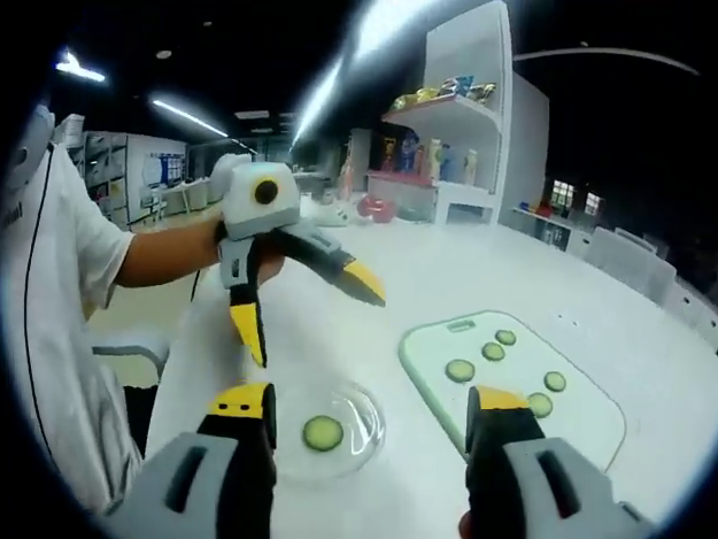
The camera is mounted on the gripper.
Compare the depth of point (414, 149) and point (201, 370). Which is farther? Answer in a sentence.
The farther one is point (414, 149).
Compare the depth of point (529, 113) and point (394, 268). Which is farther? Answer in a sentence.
The farther one is point (529, 113).
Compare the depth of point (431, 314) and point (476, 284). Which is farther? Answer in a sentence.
The farther one is point (476, 284).
